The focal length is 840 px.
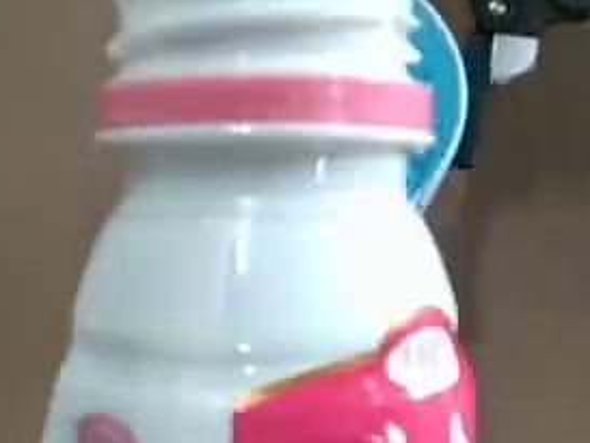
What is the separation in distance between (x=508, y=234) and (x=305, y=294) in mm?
198

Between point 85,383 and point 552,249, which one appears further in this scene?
point 552,249

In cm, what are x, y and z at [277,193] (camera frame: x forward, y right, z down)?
(8.8, -0.2, -0.3)

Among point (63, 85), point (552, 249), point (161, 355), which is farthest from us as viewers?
point (63, 85)

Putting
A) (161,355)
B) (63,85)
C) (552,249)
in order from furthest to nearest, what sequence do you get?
(63,85) > (552,249) > (161,355)

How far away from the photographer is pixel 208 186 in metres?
0.090

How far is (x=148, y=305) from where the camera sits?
0.288 ft

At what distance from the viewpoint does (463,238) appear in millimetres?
271

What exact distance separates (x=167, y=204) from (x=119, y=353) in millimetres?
17

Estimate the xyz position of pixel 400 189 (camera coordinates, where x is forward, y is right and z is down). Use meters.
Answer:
(0.096, 0.012, -0.003)

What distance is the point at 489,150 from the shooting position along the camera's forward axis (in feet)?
0.920

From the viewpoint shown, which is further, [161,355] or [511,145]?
[511,145]

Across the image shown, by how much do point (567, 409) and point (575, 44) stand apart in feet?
0.409

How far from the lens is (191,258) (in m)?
0.087

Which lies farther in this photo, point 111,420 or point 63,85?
point 63,85

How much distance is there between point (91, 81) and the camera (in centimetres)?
30.1

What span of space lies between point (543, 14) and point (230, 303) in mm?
162

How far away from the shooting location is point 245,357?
82mm

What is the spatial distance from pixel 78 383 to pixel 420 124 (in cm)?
4.7

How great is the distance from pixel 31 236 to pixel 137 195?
0.659 feet

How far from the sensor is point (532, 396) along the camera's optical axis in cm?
25.2

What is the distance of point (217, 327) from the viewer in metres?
0.084

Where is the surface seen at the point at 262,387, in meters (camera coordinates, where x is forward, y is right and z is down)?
(0.081, -0.003, 0.016)
